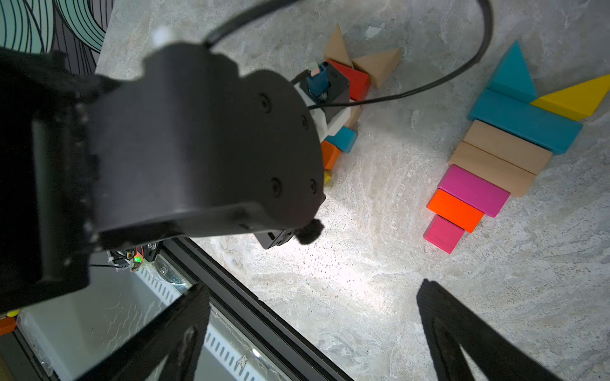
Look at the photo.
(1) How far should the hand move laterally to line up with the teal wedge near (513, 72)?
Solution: 20.1 cm to the right
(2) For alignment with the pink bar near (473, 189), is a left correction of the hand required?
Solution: no
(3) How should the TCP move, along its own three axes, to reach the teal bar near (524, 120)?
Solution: 21.7 cm to the right; 4.8 cm up; 16.5 cm forward
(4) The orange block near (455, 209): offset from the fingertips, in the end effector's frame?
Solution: 16.0 cm to the right; 3.9 cm down; 14.3 cm forward
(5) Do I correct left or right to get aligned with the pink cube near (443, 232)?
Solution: right
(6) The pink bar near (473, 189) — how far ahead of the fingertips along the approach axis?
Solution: 14.7 cm
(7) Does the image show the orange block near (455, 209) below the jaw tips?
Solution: no
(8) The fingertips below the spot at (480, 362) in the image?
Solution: no
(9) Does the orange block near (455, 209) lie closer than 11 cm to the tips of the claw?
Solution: no
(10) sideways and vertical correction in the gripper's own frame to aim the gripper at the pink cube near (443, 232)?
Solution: 14.9 cm to the right; 6.2 cm down
